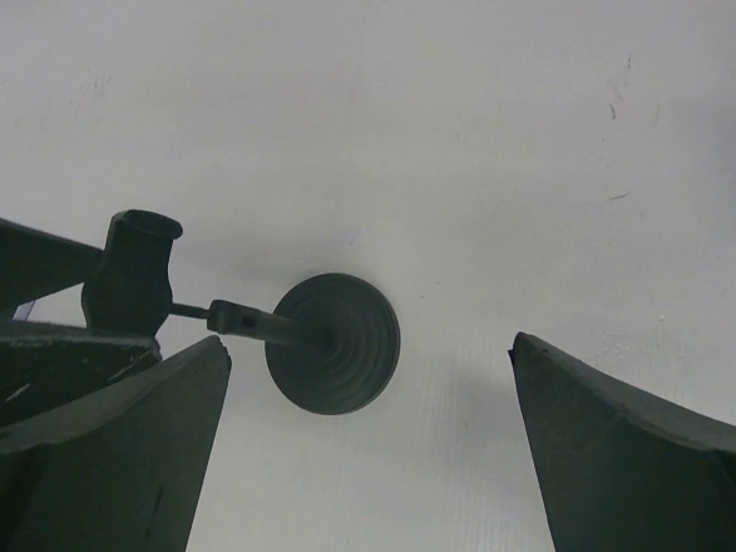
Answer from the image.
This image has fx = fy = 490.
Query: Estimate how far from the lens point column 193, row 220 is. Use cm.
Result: 47.3 cm
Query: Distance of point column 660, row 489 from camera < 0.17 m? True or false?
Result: true
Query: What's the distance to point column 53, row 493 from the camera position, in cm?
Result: 6.9 cm
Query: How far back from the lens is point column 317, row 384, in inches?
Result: 15.1 in
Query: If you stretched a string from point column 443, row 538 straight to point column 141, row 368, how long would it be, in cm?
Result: 24.7 cm
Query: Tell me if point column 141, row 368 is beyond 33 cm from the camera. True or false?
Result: false
